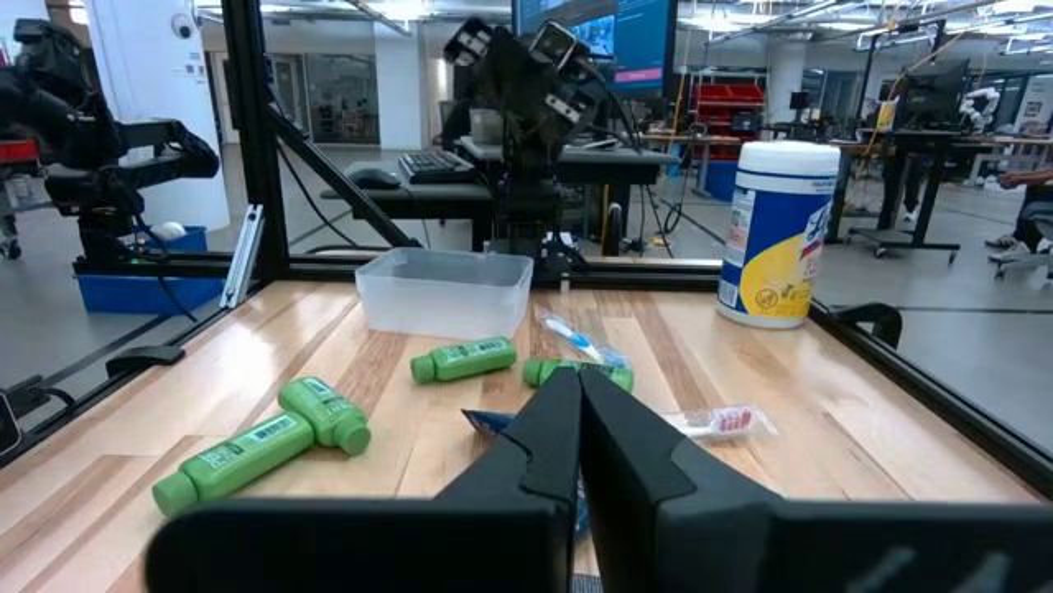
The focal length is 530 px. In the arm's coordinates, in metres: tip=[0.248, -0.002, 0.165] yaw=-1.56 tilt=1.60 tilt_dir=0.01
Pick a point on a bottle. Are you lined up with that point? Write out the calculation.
Bottle: at (448, 363)
Where the gripper would land if lowered vertically: below the image
Gap right in the image ≈ -0.076 m
Gap up in the image ≈ 0.342 m
Image right, in the arm's axes = (cos(yaw), sin(yaw)) = (cos(-1.56), sin(-1.56)) = (0.011, -1.000)
Image up, in the arm's axes = (-sin(yaw), cos(yaw)) = (1.000, 0.011)
Move = gap right × image right + gap up × image up = -0.076 × (0.011, -1.000) + 0.342 × (1.000, 0.011) = (0.341, 0.080) m
Target = tip + move = (0.248, -0.002) + (0.341, 0.080) = (0.589, 0.078) m
Length of the move = √(0.341² + 0.080²) = 0.350 m
Lined up (within 0.02 m)? 0.350 ≥ 0.02, so no
